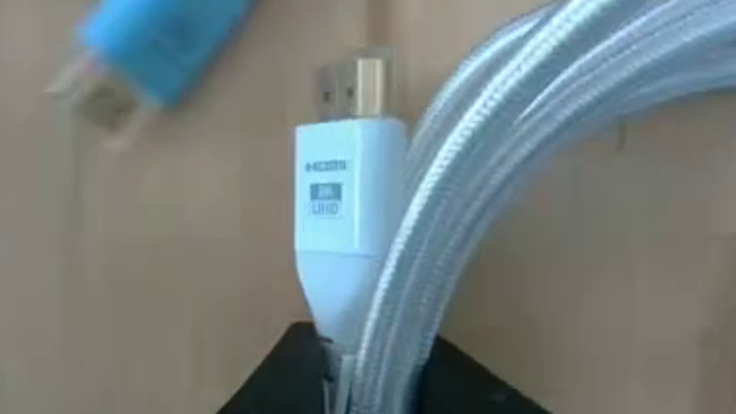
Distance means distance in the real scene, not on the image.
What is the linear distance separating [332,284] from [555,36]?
47 millimetres

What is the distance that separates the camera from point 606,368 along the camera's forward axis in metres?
0.115

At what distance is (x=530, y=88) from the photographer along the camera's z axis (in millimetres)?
93

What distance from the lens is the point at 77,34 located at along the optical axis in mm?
112

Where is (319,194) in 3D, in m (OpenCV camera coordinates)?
(-0.008, -0.002, 0.098)

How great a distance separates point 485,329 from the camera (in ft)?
0.375

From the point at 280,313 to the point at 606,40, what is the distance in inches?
2.70

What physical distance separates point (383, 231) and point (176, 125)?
0.148ft

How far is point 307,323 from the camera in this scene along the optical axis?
10.7 cm

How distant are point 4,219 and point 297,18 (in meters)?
0.066

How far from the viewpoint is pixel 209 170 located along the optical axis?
11.3cm

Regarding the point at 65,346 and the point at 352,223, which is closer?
the point at 352,223

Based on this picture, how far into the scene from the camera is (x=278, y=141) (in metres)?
0.113

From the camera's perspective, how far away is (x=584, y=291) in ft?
0.376

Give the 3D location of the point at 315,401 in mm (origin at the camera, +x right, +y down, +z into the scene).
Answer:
(-7, 24, 77)

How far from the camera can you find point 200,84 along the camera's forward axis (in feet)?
0.369

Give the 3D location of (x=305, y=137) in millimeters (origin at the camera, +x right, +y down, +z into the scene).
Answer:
(-10, -11, 101)

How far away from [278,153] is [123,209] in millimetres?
30

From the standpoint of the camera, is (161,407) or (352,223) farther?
(161,407)

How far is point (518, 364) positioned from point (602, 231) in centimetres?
2.8
